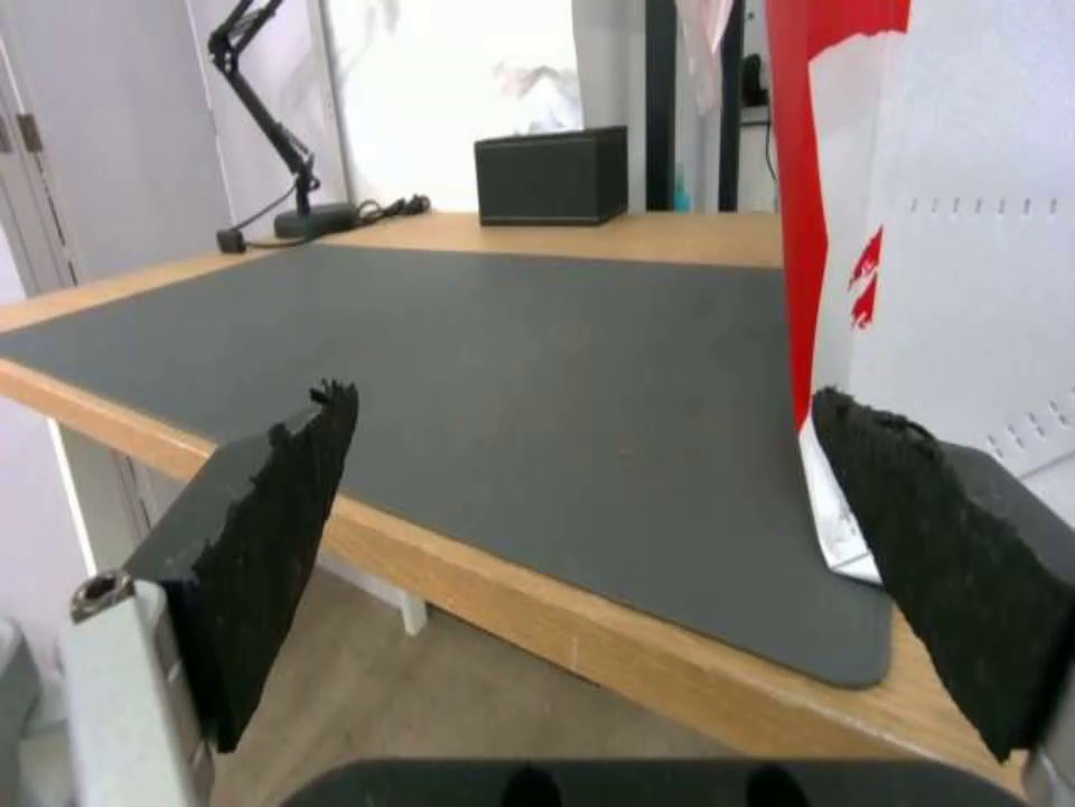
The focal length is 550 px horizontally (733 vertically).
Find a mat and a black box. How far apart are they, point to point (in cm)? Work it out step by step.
Mat: at (504, 381), depth ≈ 39.5 cm
Black box: at (552, 176), depth ≈ 78.1 cm
Gap across the image ≈ 23.3 cm
Depth gap = 78.1 - 39.5 = 38.6 cm
Distance = √(gap across the image² + depth gap²) = √(23.3² + 38.6²) = 45.1 cm
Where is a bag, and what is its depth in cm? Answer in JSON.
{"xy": [952, 247], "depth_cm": 17.0}
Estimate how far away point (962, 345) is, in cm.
17.4
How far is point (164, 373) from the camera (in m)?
0.456
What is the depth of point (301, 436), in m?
0.104
